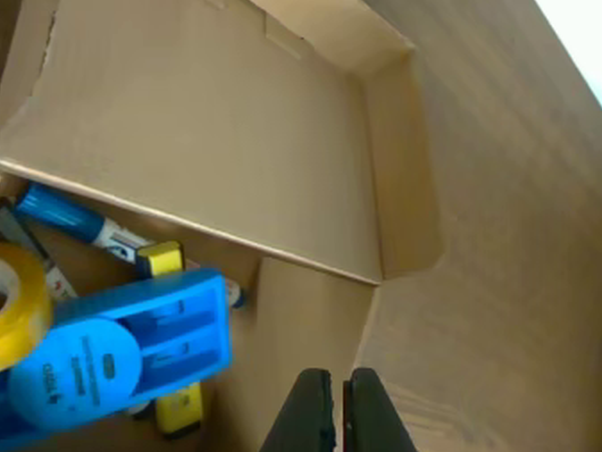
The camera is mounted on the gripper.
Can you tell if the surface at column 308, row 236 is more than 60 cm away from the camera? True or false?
false
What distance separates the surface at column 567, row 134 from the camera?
about 62.2 cm
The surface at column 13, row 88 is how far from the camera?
about 18.3 cm
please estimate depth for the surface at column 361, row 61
about 33.5 cm
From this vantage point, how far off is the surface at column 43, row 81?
about 19.1 cm
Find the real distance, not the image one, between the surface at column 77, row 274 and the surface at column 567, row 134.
about 53.6 cm
